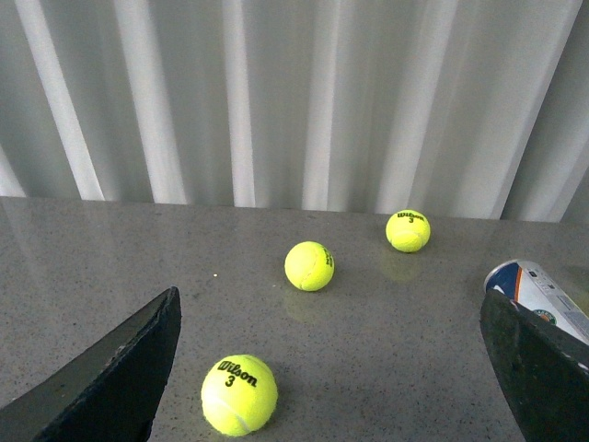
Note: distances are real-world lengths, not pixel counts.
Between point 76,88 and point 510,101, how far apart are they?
705mm

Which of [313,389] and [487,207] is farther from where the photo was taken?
[487,207]

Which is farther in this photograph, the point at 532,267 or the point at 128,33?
the point at 128,33

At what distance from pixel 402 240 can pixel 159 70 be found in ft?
1.52

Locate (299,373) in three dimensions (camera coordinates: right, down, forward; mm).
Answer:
(6, 159, 396)

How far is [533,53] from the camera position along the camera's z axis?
55.6 centimetres

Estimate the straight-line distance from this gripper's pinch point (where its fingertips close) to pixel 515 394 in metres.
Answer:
0.05

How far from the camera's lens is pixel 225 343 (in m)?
0.42

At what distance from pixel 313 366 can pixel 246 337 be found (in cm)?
8.7

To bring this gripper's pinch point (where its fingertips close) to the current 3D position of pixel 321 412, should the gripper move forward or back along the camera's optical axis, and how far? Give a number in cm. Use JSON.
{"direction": "forward", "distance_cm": 25.7}

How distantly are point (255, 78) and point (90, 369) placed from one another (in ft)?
1.87

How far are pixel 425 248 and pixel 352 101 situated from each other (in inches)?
10.79

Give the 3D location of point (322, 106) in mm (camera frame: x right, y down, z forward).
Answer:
(47, -197, 603)

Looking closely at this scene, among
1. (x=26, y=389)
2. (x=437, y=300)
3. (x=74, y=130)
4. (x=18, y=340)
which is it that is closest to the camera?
(x=26, y=389)

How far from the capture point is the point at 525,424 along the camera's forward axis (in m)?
0.08

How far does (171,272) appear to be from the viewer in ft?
1.73

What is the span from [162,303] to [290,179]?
24.54 inches

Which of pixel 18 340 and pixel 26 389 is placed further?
pixel 18 340

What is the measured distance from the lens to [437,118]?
0.62m

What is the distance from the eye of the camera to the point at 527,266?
16.29 inches

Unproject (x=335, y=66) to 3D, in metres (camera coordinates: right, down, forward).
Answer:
(0.063, -0.245, 0.562)

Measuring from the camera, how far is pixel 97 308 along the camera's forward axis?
1.508 ft

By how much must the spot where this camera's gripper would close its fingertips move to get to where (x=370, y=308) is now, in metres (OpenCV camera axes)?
(0.092, 0.088, 0.387)

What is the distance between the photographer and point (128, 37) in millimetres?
544

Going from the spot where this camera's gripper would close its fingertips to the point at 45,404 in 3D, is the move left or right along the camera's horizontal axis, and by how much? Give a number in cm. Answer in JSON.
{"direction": "left", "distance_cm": 5.0}

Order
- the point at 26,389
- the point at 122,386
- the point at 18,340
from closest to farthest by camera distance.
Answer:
1. the point at 122,386
2. the point at 26,389
3. the point at 18,340

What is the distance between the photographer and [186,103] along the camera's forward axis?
0.62 m
